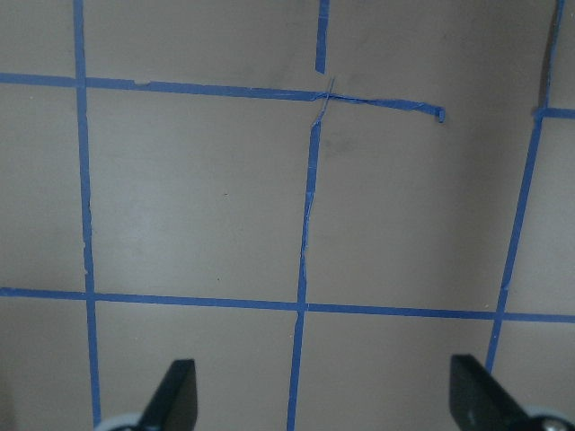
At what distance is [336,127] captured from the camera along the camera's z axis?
438mm

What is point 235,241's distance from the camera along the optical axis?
46.7cm

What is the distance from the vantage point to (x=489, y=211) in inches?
18.25

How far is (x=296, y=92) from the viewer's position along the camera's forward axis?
42.9cm

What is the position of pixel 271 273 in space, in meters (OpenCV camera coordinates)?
(-0.019, 0.064, 0.477)

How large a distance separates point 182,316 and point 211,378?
8.9 cm

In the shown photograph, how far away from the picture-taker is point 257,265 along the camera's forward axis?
474mm

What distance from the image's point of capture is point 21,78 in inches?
16.55

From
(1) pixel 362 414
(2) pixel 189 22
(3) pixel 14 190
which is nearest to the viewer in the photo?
(2) pixel 189 22

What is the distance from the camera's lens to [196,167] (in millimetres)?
446

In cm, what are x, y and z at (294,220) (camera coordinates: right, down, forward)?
(0.6, 0.4, 46.2)

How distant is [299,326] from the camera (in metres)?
0.494

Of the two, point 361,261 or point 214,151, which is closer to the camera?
point 214,151

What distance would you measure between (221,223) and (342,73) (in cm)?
20.4

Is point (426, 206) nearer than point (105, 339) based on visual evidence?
Yes

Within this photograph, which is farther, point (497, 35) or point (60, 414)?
point (60, 414)

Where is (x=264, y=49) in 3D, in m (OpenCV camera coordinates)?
(-0.024, -0.168, 0.419)

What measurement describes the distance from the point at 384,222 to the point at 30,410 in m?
0.493

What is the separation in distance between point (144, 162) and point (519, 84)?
1.316 ft

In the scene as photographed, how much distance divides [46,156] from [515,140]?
49.9 centimetres

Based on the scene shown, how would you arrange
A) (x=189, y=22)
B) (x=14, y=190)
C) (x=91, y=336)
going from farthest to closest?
1. (x=91, y=336)
2. (x=14, y=190)
3. (x=189, y=22)

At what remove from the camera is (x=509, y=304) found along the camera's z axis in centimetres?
49.2

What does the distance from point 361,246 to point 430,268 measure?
85 mm
